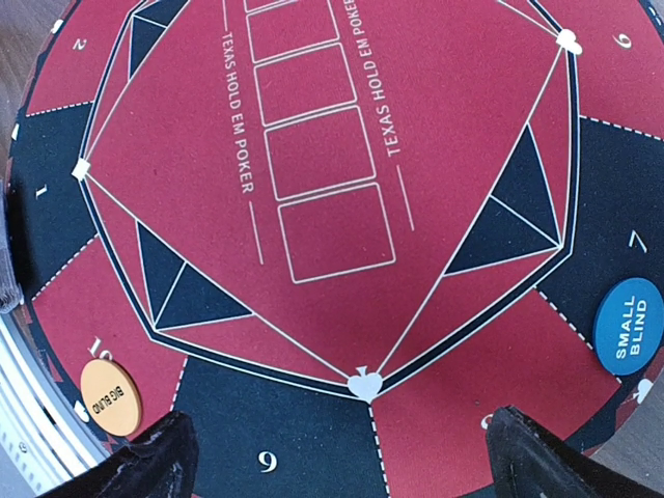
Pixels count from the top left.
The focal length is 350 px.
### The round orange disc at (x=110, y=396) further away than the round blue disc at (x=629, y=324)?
yes

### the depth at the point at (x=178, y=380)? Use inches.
Approximately 6.3in.

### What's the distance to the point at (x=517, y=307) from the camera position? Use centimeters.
Roughly 14.0cm.

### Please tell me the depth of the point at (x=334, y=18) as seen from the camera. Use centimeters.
It's about 15.5cm away.

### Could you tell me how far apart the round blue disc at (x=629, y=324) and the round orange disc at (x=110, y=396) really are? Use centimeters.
It comes to 27.9cm.

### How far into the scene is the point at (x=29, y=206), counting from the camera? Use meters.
I'd estimate 0.181m.

